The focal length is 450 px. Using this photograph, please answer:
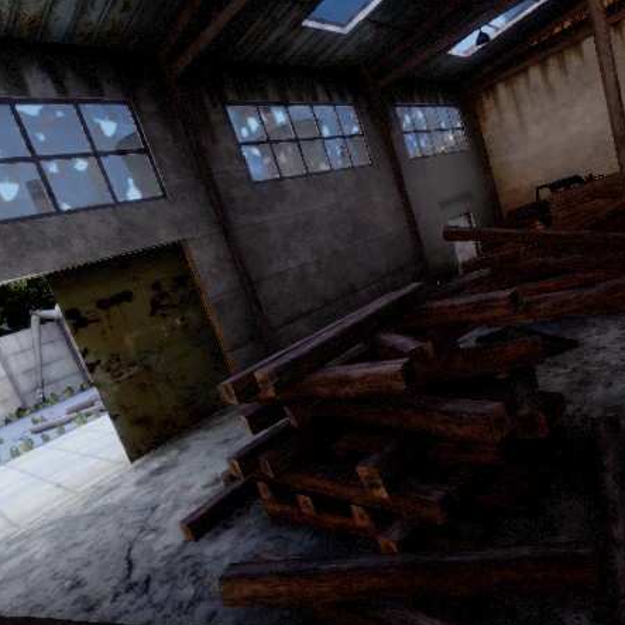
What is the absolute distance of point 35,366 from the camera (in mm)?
22427

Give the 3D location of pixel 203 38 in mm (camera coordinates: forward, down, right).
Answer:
(9412, -5398, -2125)

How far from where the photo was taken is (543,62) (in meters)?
19.2

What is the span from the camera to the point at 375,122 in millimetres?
16039

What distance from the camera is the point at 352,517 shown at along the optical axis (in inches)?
167

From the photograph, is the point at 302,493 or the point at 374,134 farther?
the point at 374,134

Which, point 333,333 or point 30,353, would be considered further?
point 30,353

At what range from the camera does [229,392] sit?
4.39 metres

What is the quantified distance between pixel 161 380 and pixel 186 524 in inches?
187

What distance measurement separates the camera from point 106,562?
5.51 metres

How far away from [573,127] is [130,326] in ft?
64.2

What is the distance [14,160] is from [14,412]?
17.8 metres

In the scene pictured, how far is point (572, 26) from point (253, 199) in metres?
15.9

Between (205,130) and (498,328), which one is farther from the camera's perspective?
(205,130)

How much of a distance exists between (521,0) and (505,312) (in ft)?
39.3

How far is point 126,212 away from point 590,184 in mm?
12875

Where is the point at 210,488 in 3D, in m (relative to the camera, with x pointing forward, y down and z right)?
(6.52, 2.58, -1.47)

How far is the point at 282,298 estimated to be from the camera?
11924mm

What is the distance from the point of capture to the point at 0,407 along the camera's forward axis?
70.6ft

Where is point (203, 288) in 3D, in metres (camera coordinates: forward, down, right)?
(10.43, -0.51, -2.44)

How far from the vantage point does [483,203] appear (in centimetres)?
2134

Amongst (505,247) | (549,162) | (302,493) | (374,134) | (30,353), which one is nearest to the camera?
(302,493)

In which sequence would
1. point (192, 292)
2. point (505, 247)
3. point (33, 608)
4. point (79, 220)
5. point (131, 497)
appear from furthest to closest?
point (505, 247) > point (192, 292) > point (79, 220) > point (131, 497) > point (33, 608)
